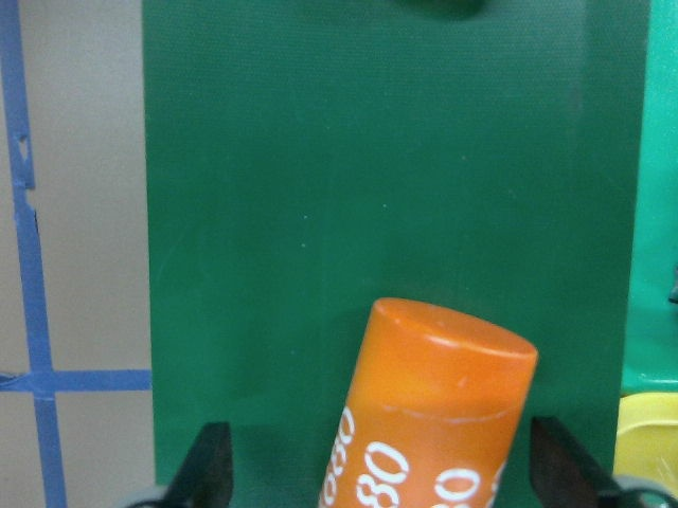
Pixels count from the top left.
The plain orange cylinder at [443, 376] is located 0.051 m from the end effector's fingertips.
